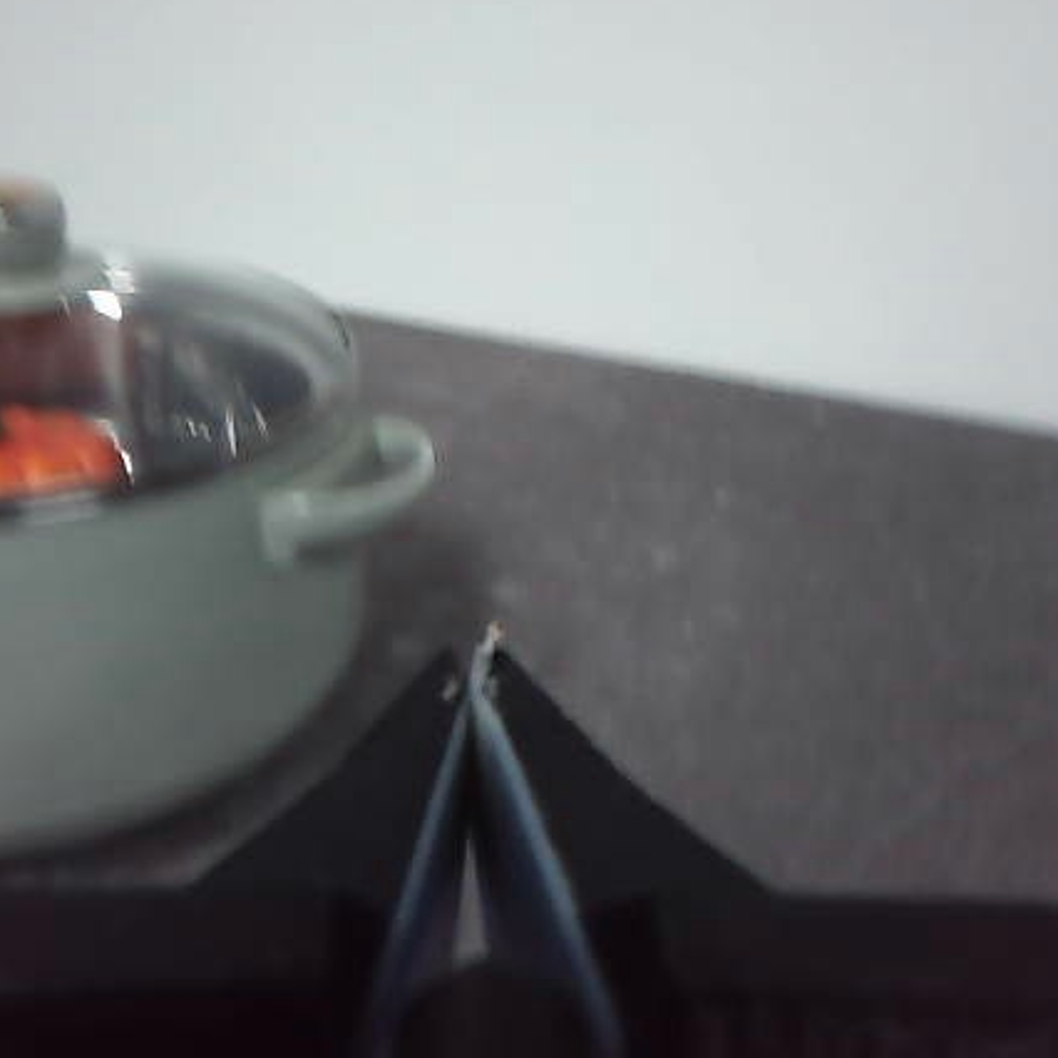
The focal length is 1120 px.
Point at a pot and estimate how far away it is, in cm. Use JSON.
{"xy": [23, 500], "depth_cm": 29.4}
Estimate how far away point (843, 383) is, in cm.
79.0
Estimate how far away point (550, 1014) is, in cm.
8.5
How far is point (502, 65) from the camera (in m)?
0.777
